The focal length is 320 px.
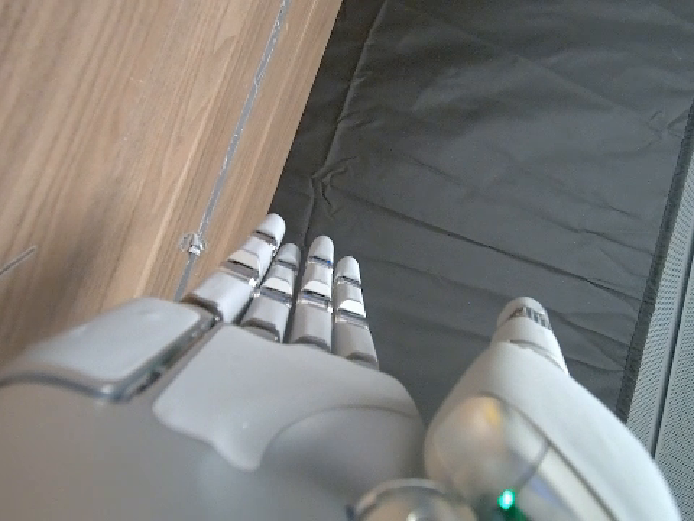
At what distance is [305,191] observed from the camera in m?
0.633

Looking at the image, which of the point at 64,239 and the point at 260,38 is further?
the point at 260,38

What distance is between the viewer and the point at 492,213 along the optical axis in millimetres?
677

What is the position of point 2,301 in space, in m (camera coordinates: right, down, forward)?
(-0.160, 0.018, 0.152)

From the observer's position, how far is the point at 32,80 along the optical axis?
5.36 inches

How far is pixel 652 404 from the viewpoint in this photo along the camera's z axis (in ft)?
3.899

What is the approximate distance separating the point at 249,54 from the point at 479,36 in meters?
0.589

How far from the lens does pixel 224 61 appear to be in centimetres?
28.4

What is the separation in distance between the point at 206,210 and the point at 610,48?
0.918 meters

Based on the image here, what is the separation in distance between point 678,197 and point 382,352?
751 millimetres

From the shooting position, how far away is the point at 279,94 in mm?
463

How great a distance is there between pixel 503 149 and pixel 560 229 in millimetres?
202

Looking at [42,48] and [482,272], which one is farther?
[482,272]

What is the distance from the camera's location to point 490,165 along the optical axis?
0.685m

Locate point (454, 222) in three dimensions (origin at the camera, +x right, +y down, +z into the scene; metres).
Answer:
(0.224, -0.072, 0.665)

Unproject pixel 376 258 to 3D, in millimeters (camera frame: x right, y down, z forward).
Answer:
(60, -3, 638)

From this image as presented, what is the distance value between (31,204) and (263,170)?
37.2cm

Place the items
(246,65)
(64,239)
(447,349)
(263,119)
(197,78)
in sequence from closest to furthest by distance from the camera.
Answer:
(64,239) < (197,78) < (246,65) < (263,119) < (447,349)

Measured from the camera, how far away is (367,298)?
2.068ft

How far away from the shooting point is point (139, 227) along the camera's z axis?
23.9 cm

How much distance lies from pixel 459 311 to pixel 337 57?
53.8cm

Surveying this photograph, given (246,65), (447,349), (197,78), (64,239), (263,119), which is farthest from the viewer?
(447,349)

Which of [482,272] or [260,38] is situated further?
[482,272]
